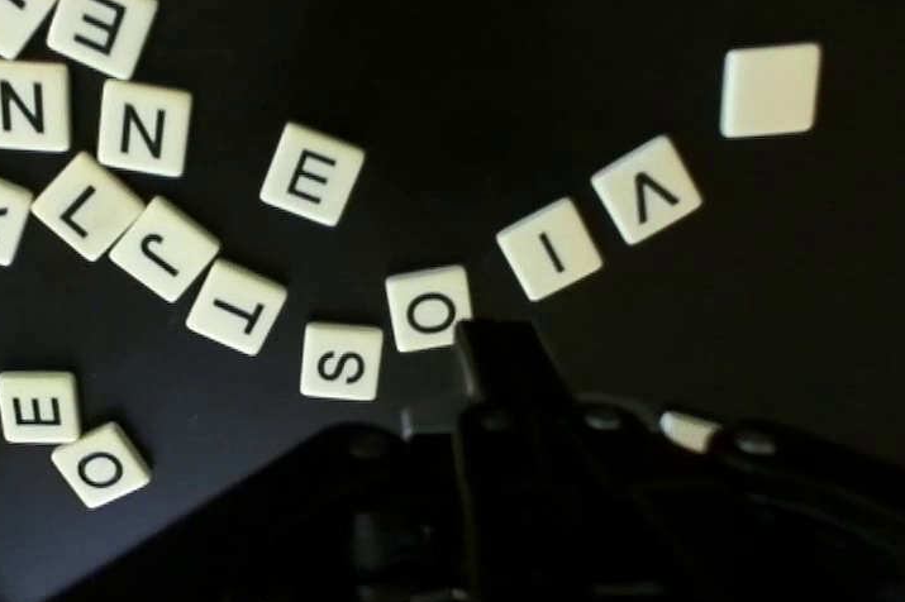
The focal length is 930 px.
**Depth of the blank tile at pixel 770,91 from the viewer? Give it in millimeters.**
201 mm

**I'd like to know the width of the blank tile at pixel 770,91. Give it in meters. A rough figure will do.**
0.02 m

